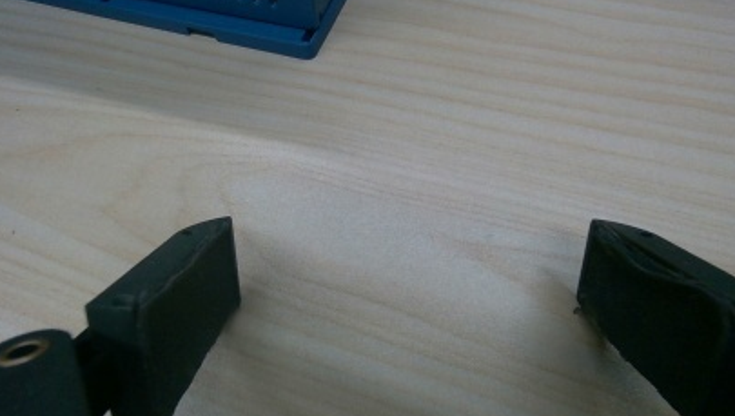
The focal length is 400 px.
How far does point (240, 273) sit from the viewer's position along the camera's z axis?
105 mm

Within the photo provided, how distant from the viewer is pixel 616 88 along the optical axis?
0.446 feet

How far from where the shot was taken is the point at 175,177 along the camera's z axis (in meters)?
0.120

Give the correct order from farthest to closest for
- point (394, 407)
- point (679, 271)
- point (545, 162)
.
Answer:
point (545, 162) > point (394, 407) > point (679, 271)

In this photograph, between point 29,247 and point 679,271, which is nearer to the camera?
point 679,271

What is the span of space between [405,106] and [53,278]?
11.3 centimetres

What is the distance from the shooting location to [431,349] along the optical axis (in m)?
0.096

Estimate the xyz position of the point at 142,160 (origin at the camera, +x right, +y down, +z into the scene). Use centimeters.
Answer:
(-7.0, -1.5, 12.2)

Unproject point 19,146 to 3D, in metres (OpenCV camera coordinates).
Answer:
(-0.110, -0.020, 0.125)

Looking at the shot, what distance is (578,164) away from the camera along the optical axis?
121 millimetres

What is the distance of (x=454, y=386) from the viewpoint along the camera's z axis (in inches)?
3.62

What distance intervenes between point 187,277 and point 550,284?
0.286ft

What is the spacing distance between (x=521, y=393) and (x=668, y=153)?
9.0cm

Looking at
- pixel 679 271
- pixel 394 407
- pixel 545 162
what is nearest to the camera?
pixel 679 271

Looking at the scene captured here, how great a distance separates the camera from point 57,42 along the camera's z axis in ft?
0.487

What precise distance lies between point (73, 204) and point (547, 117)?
14.9cm

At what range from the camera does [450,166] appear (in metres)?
0.121

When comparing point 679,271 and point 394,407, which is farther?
point 394,407

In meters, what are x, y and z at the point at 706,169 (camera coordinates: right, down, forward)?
(0.104, -0.012, 0.119)

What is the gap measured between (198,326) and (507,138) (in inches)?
4.03

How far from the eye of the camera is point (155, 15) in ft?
0.485

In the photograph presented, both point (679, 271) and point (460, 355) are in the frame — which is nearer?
point (679, 271)

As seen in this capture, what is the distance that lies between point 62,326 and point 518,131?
0.140 metres
